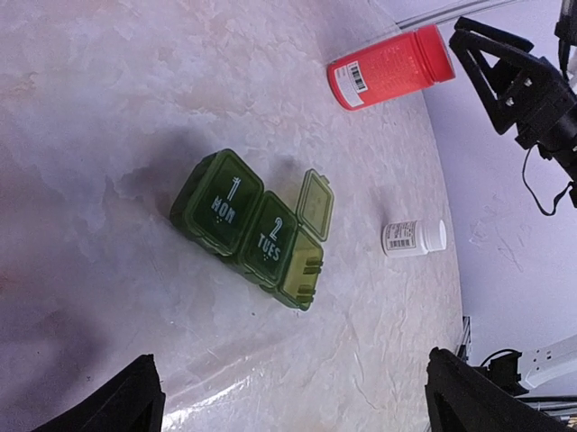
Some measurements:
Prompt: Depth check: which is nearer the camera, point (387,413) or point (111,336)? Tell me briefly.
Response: Weighing point (387,413) against point (111,336) for camera distance, the nearer is point (111,336).

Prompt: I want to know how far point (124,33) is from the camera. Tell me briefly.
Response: Measured from the camera, point (124,33) is 12.1 cm away.

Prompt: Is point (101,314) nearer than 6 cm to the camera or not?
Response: No

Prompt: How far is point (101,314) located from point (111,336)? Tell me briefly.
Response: A string stretched from point (101,314) to point (111,336) would measure 0.9 cm.

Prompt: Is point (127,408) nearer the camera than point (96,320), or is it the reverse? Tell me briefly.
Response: Of the two, point (127,408) and point (96,320), the one nearest the camera is point (127,408).

